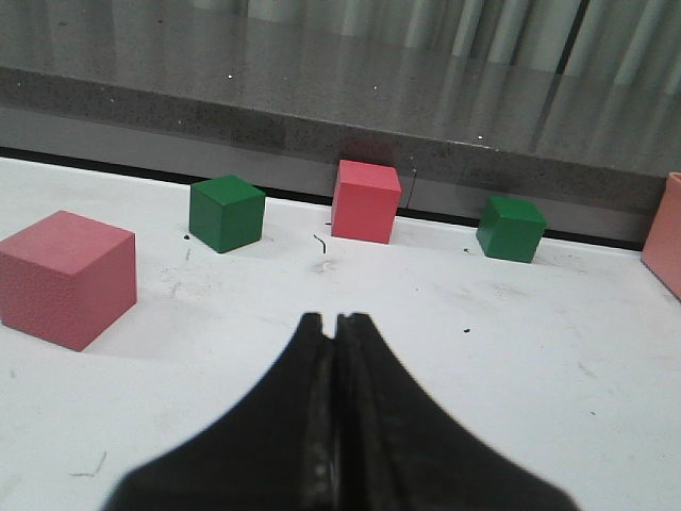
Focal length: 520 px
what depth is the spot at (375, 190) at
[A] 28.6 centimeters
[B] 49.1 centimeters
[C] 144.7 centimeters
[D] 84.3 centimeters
B
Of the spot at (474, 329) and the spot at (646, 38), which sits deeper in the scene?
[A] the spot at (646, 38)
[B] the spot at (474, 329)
A
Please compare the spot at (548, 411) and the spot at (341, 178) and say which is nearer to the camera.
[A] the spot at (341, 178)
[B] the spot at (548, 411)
B
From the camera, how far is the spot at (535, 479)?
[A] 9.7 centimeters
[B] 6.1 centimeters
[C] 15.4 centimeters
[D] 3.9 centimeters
B
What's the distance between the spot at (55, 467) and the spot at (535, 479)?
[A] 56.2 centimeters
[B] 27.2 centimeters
B
